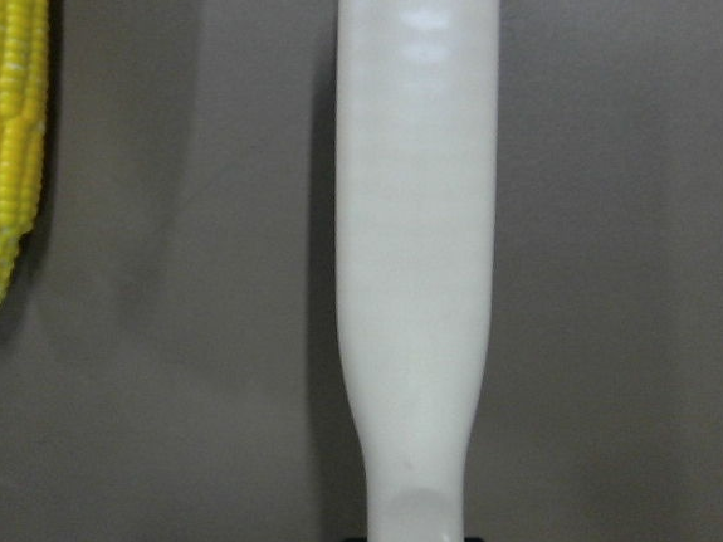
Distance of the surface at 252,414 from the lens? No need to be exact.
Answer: I'd say 22 centimeters.
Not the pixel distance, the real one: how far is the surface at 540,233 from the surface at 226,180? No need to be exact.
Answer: My estimate is 11 centimeters.
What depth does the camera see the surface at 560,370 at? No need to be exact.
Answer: Its depth is about 21 centimeters.
